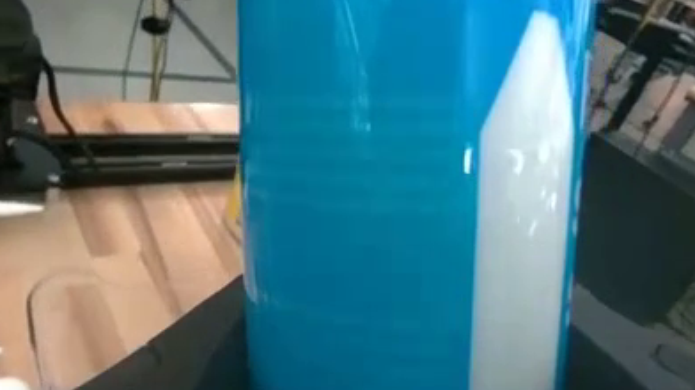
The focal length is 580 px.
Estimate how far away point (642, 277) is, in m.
2.211
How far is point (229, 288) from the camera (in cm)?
9.6
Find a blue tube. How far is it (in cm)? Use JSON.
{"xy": [408, 213], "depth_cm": 7.0}
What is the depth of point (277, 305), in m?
0.079
